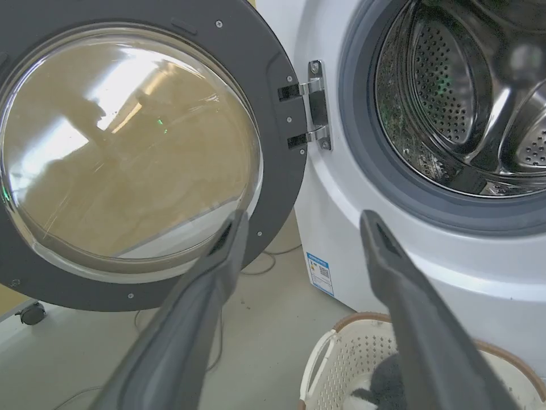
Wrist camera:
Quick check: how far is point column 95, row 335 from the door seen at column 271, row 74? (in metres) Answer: Best guess: 0.824 m.
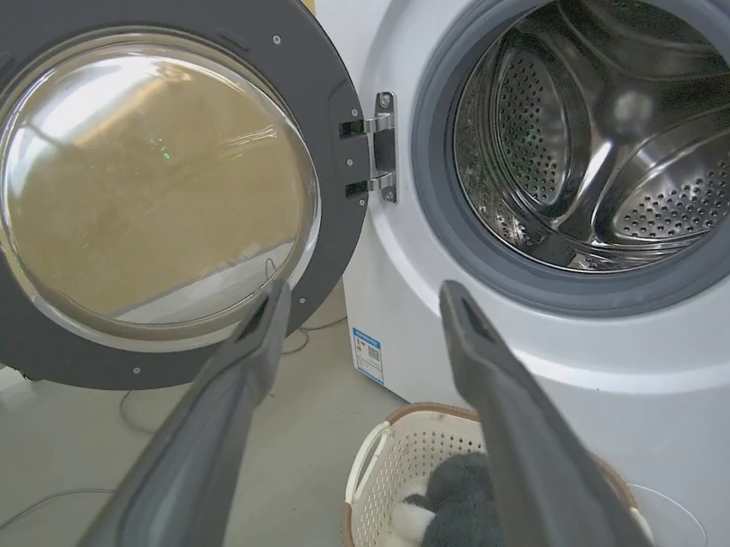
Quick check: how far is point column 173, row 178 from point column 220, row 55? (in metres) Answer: Best guess: 0.123 m.
